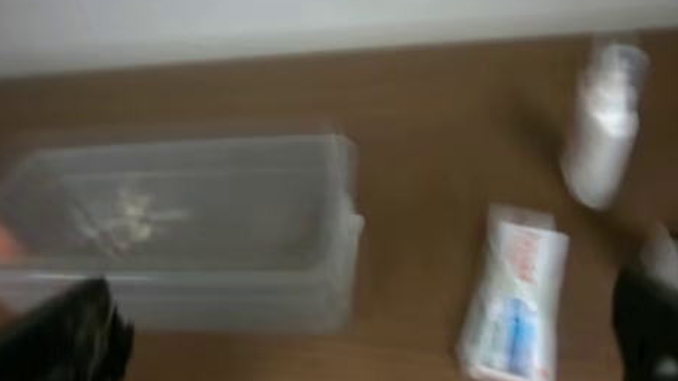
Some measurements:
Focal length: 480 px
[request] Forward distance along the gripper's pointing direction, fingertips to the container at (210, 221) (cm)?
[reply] Roughly 31.8 cm.
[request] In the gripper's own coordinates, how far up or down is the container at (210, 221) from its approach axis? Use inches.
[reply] The up/down move of the end effector in its own frame that lines it up with the container at (210, 221) is 8.3 in down.
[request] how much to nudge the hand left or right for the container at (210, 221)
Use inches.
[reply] It's 5.2 in to the left.
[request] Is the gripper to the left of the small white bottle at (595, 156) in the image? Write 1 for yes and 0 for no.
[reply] 1
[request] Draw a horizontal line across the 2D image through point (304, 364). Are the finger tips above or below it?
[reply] In the 2D image, the finger tips are above point (304, 364).
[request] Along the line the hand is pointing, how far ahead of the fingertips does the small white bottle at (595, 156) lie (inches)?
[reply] 10.4 in more.
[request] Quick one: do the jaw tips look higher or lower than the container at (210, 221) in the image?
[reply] The jaw tips are lower in the image.
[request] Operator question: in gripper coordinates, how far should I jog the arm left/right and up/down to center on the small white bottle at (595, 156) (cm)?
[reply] Move 19.8 cm to the right and 10.8 cm down.
